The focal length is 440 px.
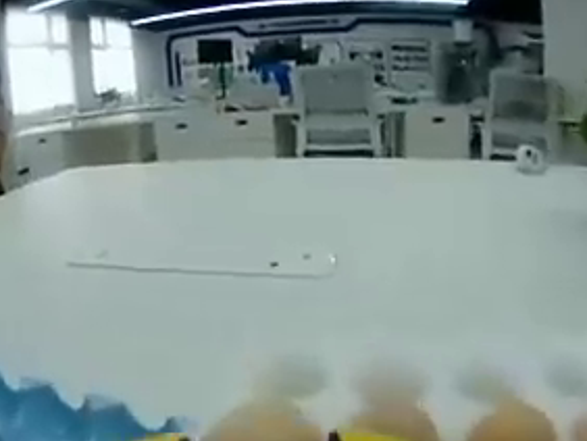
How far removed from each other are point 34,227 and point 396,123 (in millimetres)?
2310

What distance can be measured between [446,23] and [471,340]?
22.317 feet

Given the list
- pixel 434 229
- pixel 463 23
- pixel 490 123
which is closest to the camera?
pixel 434 229

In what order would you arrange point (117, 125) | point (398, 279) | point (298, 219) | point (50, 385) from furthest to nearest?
1. point (117, 125)
2. point (298, 219)
3. point (398, 279)
4. point (50, 385)

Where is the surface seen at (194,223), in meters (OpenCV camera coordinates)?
(-0.129, 0.004, 0.561)

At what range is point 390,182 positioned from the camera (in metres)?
0.73

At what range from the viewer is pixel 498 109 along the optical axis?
7.511ft

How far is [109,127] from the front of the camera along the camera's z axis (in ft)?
9.98

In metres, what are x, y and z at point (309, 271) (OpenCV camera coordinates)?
(0.015, 0.048, 0.408)

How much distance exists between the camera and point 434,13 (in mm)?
5848

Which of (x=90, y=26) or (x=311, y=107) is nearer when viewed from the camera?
(x=311, y=107)

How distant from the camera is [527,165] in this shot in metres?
0.81

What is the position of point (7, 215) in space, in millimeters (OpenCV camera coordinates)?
(-507, -12, 658)

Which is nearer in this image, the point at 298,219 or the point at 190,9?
the point at 298,219

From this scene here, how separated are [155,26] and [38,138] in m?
3.80

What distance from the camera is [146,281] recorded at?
397mm

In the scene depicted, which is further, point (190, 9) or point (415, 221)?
point (190, 9)

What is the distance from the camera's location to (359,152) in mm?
2462

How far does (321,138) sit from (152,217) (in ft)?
6.38

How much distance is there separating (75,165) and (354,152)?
198.2cm

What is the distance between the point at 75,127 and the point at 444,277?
3098mm

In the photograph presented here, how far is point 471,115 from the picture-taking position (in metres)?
2.37

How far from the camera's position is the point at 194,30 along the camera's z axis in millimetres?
5873
